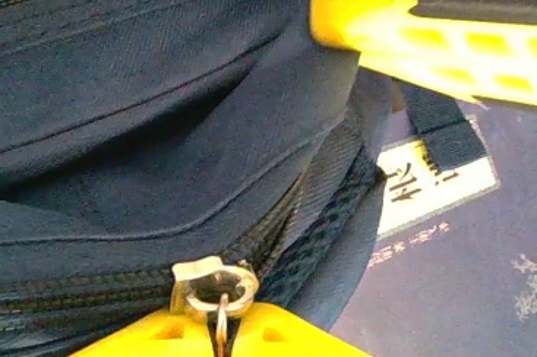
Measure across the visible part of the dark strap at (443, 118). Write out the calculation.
True span ~ 2.2 cm
Edges: (418, 133), (460, 110)
Span in pixels = sqrt((460 - 418)**2 + (133 - 110)**2) = 48 px
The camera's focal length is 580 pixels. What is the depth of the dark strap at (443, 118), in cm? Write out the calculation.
Depth = focal length * true span / span in pixels = 580 * 2.2 / 48 = 26.6 cm
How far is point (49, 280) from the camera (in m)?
0.08
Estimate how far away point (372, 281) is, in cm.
23.6
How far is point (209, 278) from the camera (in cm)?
9.0
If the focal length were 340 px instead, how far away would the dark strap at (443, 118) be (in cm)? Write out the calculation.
Depth = focal length * true span / span in pixels = 340 * 2.2 / 48 = 15.6 cm
